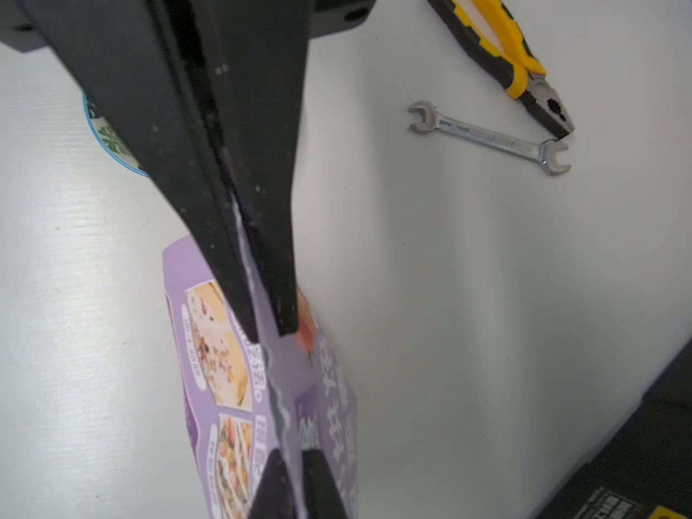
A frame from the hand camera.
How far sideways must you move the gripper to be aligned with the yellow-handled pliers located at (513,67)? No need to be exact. right: 19 cm
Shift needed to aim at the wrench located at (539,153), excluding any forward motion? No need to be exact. right: 21 cm, up: 1 cm
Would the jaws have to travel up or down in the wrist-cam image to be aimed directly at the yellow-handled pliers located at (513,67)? up
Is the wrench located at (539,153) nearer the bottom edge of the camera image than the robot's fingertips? no
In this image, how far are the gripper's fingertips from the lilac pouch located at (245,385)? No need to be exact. 3 cm
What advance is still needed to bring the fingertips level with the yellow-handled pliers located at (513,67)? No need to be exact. 30 cm
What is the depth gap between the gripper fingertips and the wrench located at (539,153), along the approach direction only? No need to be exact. 28 cm
